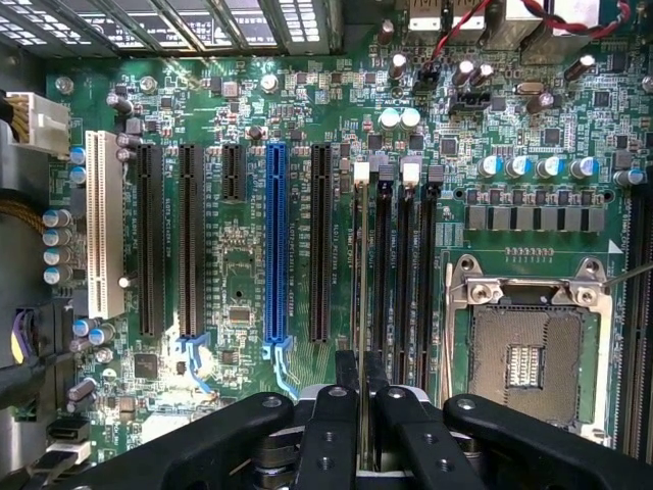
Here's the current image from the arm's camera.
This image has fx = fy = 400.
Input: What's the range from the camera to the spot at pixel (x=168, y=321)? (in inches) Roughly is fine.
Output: The depth is 8 in.
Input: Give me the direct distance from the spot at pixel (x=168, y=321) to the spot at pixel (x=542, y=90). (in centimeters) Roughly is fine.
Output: About 20 cm.
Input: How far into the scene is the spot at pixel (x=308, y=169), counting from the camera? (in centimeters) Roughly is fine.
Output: 19 cm from the camera.
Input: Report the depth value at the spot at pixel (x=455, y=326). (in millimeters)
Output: The camera is 186 mm from the spot at pixel (x=455, y=326).
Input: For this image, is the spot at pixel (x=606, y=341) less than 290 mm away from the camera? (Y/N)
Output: Y
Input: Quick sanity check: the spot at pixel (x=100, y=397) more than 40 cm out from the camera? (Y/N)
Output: N
